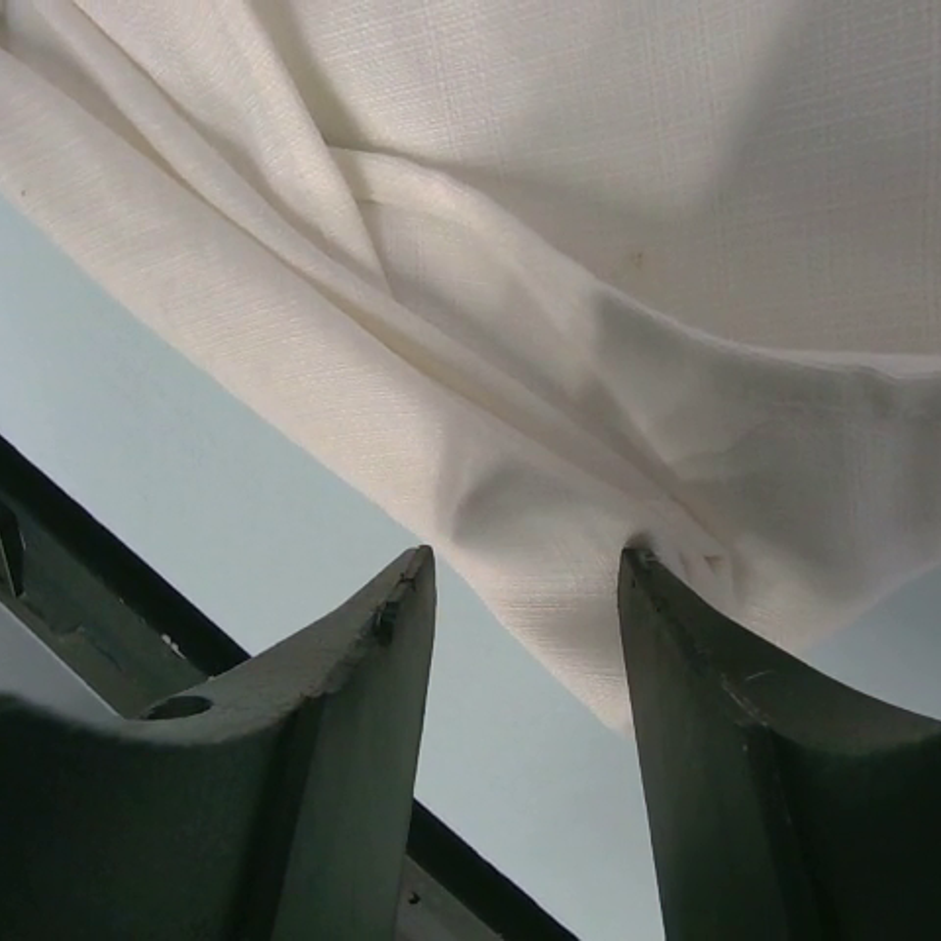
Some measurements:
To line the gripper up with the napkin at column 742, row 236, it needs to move 0.036 m right.
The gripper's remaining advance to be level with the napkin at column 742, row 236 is 0.024 m.
